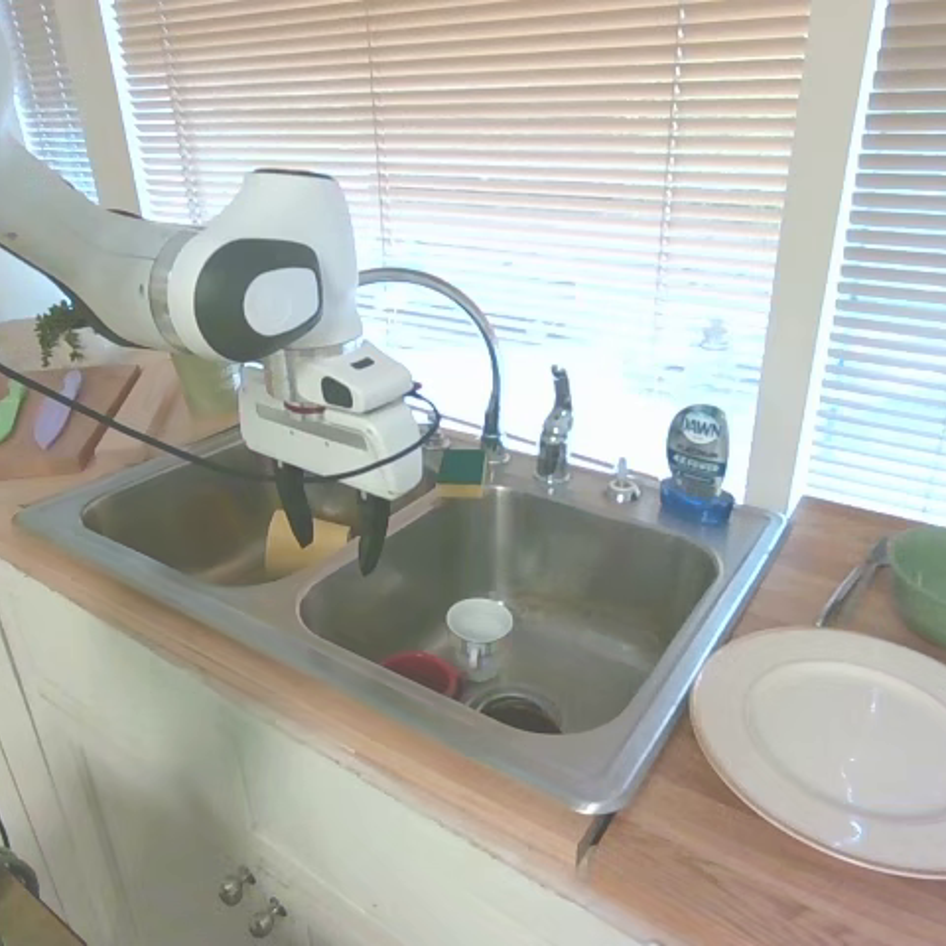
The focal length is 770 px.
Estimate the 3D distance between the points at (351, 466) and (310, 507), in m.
0.125
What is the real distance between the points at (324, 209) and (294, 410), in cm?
16.8
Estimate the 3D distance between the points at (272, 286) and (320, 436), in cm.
16.9
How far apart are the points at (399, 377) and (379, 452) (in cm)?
6.5
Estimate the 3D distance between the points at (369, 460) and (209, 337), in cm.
17.0
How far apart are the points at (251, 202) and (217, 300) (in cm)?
9.4
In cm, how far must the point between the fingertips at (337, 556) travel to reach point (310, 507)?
5.6
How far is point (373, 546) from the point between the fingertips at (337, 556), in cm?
6.1
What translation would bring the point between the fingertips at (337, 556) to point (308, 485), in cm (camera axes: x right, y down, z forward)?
-2.9, -6.9, -0.1
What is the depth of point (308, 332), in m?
0.565
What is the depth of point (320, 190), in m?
0.571
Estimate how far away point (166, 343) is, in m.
0.551
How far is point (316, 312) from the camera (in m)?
0.568
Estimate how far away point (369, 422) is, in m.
0.610
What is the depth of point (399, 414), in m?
0.629
